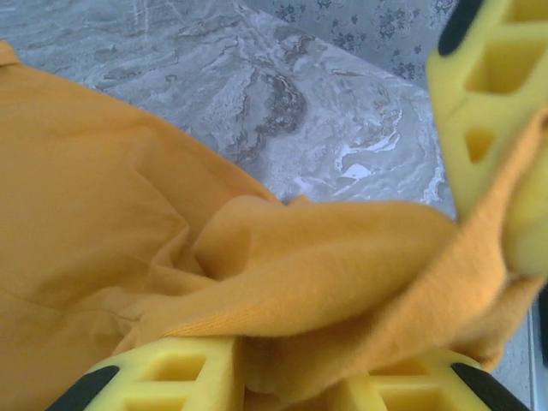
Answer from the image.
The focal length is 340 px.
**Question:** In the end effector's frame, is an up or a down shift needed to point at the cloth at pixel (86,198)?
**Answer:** down

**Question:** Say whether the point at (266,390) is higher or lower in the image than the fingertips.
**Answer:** lower

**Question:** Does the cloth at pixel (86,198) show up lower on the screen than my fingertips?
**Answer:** no

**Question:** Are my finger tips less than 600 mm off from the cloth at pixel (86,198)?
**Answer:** yes

